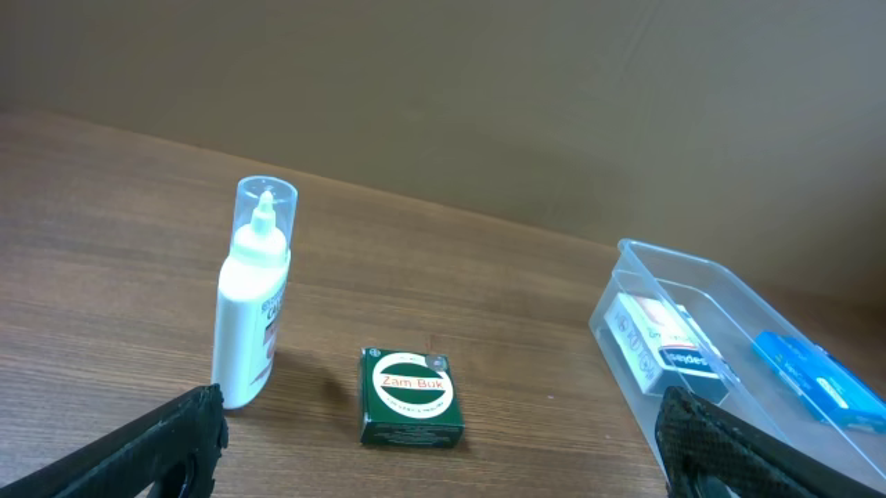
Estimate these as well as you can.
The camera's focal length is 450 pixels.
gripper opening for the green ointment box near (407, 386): 6.2 cm
